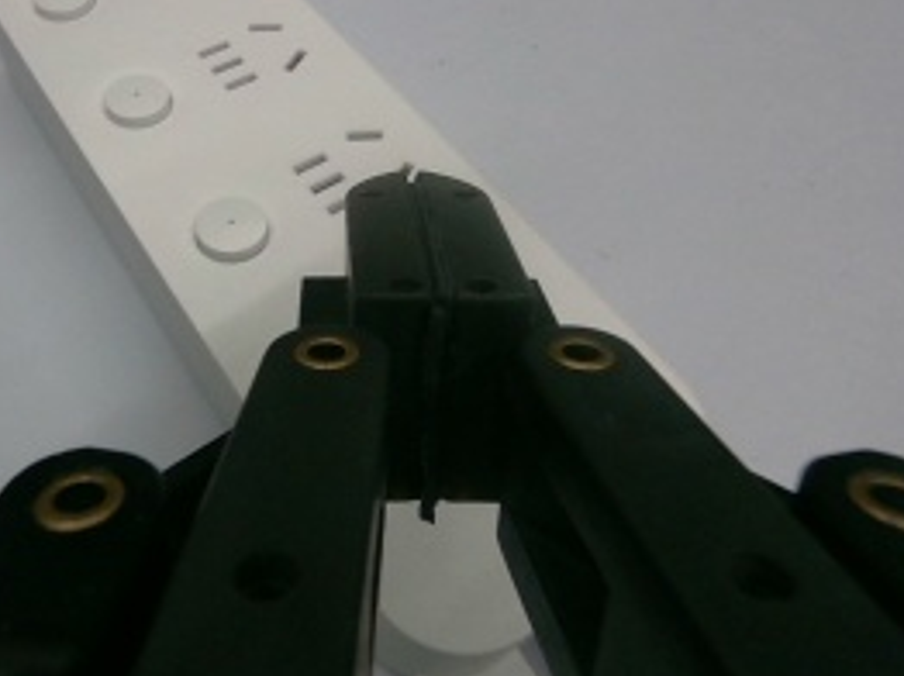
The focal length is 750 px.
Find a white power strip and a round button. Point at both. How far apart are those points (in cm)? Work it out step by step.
White power strip: at (219, 115), depth ≈ 16.4 cm
Round button: at (232, 229), depth ≈ 14.4 cm
Offset in the image plane ≈ 2.7 cm
Depth offset = 16.4 - 14.4 = 2.0 cm
Distance = √(offset in the image plane² + depth offset²) = √(2.7² + 2.0²) = 3.4 cm
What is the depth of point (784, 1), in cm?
25.0
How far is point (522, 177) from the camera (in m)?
0.202
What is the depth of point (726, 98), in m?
0.222
